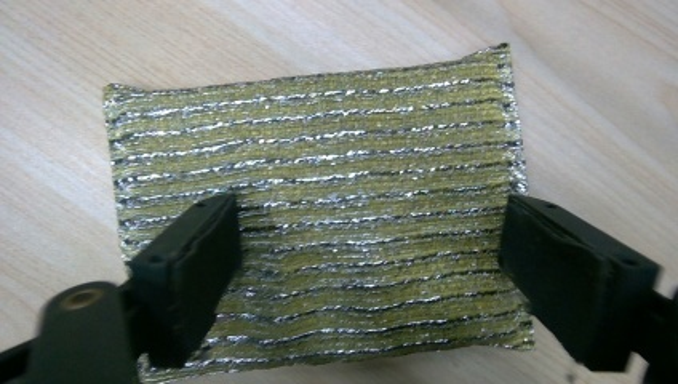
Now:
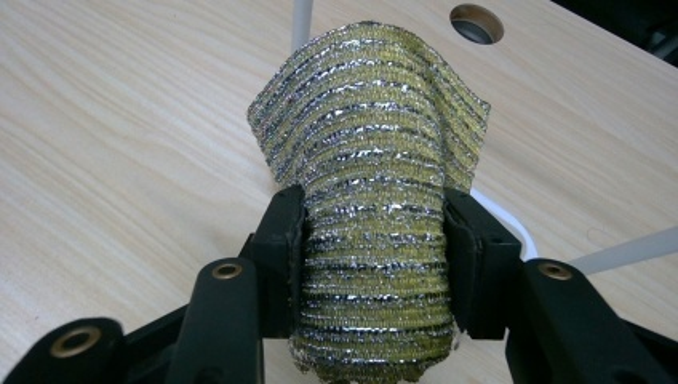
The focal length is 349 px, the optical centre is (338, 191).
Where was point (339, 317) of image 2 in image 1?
moved
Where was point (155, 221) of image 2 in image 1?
out of view
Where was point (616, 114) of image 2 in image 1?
out of view
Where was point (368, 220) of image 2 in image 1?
moved
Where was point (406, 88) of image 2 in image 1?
moved
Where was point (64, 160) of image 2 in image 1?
out of view
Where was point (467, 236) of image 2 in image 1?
on the gripper
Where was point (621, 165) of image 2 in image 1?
out of view
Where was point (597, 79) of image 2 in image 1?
out of view
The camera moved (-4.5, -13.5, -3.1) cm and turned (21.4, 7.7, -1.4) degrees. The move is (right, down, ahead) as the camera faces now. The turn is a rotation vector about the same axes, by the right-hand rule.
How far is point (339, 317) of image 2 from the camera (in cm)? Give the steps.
In image 1: it moved, so can't triangulate
Depth ≈ 7.6 cm
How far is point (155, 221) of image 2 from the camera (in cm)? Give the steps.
In image 1: out of view, so can't triangulate
Depth ≈ 19.2 cm
